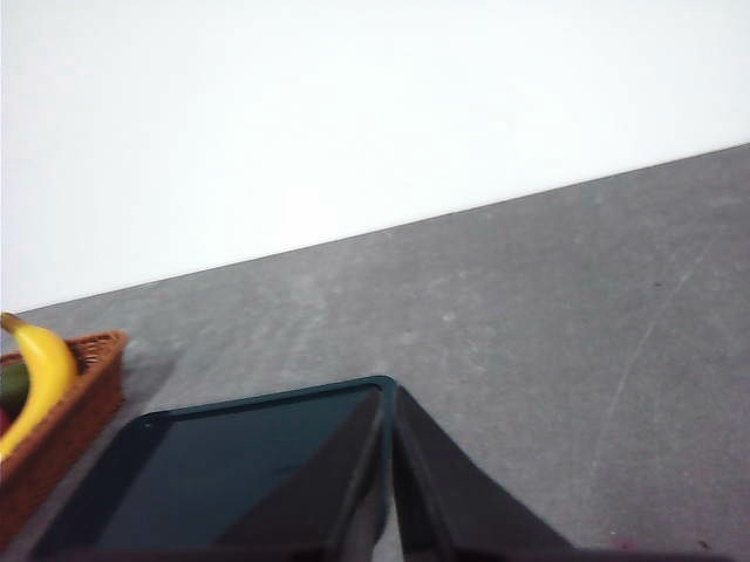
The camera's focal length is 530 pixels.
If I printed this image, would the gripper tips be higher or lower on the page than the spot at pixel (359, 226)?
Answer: lower
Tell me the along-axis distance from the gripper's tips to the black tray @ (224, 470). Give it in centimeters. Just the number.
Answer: 22.4
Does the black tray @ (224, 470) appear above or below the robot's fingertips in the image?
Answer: below
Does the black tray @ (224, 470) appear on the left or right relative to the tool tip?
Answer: left
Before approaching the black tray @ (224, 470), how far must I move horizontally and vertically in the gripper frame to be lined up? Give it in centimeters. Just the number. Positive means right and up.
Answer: (-12.4, -21.3)
